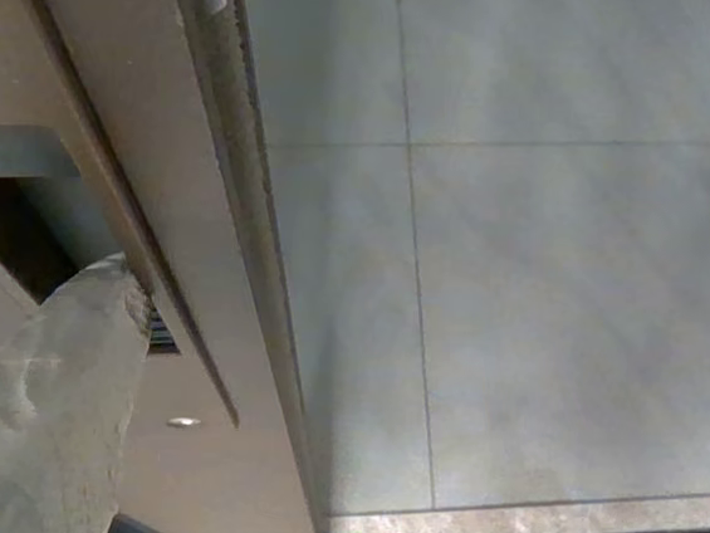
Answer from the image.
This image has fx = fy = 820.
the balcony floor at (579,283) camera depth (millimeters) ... 1267
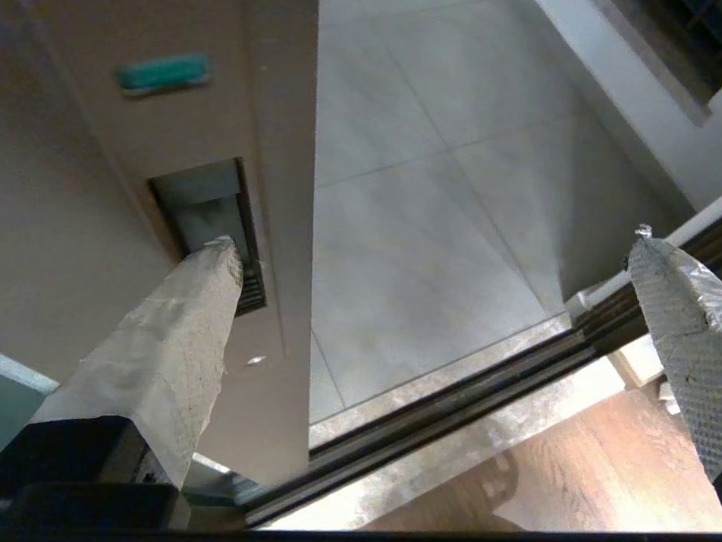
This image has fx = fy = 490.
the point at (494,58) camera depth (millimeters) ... 1673
